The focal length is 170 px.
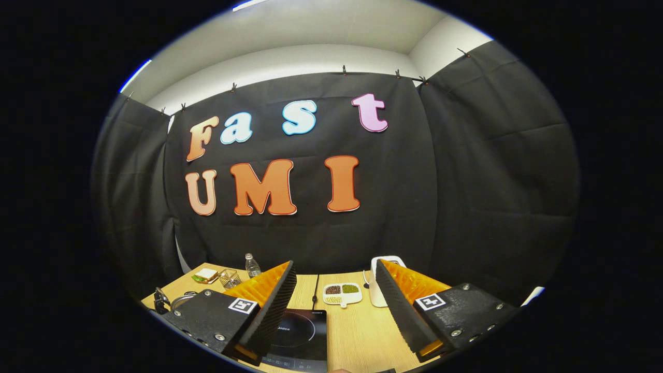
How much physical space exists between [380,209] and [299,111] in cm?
71.1

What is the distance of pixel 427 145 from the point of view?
779 mm

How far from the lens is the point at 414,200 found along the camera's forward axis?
2.543 ft

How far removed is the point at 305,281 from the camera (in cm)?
65.2

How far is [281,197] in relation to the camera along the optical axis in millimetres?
754

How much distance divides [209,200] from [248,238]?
0.329 meters

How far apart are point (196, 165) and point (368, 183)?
999 millimetres

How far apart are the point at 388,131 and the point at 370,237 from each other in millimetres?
620

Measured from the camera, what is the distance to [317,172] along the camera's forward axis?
2.496 feet

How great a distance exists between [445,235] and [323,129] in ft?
3.013

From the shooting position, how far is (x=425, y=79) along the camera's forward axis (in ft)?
2.510

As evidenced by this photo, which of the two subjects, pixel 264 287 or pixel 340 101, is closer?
pixel 264 287

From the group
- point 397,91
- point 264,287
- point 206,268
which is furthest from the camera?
point 397,91

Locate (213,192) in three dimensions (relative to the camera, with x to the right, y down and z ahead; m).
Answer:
(-0.652, 0.013, 0.729)

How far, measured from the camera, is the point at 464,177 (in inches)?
25.33

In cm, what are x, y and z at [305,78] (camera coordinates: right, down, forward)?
(-16.1, -76.3, 76.1)

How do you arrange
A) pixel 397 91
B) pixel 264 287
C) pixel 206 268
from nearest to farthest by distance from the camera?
1. pixel 264 287
2. pixel 206 268
3. pixel 397 91

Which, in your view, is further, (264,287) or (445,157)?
(445,157)

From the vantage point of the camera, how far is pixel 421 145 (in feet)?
2.553

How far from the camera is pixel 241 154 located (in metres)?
0.745

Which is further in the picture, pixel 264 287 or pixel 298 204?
pixel 298 204

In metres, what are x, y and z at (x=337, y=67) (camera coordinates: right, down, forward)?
(0.033, -0.954, 0.816)

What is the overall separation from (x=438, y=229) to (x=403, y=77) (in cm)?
112.8
